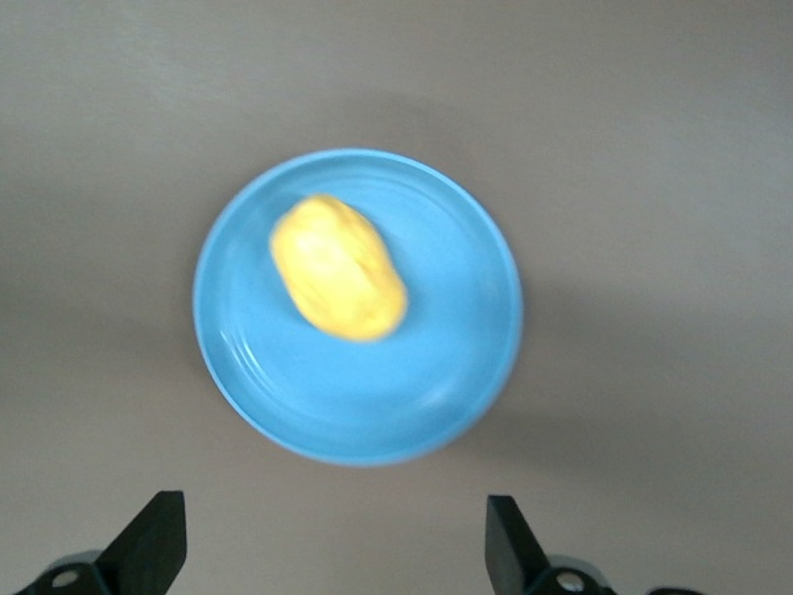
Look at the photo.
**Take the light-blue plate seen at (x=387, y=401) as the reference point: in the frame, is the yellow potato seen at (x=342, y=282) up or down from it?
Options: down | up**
up

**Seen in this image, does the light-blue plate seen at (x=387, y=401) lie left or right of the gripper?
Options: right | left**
right

